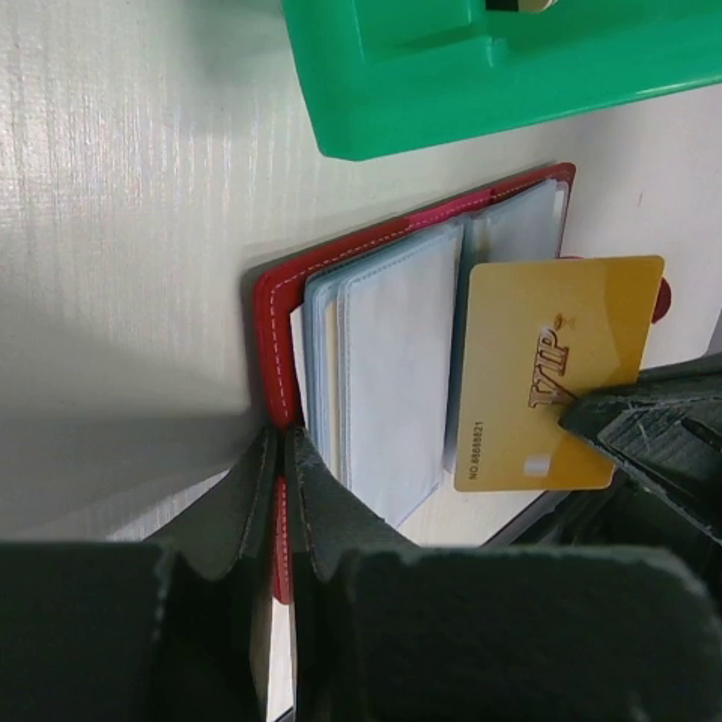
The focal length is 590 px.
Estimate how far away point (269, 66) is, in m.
0.11
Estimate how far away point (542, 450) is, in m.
0.20
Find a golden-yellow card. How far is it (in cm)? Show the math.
Pixel: (557, 330)
Edges: (463, 366), (635, 379)
Size in pixels = sqrt((635 - 463)**2 + (379 - 366)**2) = 172 px
True size ~ 5.4 cm
Depth = focal length * true size / size in pixels = 590 * 5.4 / 172 = 18.5 cm
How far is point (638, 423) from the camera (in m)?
0.18
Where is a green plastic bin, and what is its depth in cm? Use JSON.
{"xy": [399, 75], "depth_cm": 9.1}
